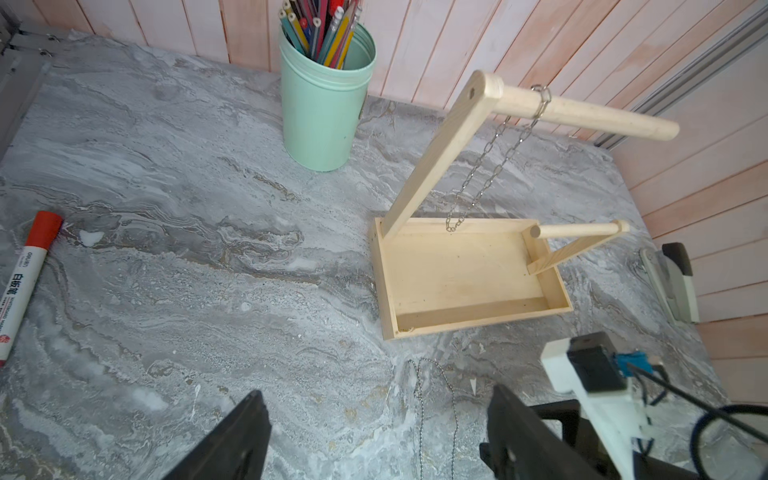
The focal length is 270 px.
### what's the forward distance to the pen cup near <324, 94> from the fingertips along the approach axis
Approximately 27.7cm.

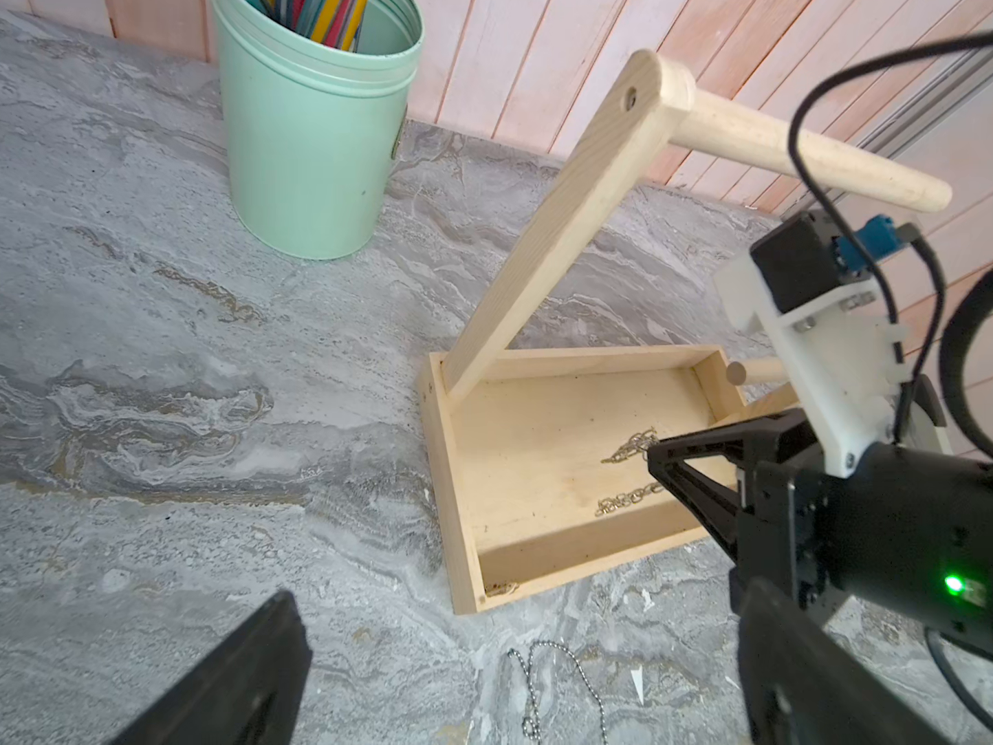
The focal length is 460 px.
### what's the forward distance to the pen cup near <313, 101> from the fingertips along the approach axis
Approximately 21.1cm.

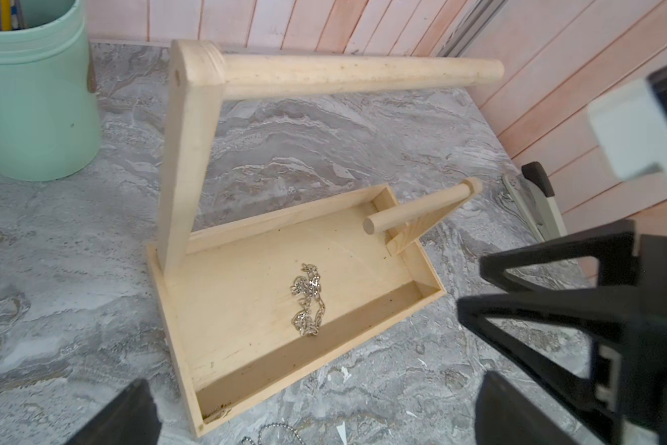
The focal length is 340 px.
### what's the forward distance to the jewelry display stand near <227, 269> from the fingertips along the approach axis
Approximately 21.5cm.

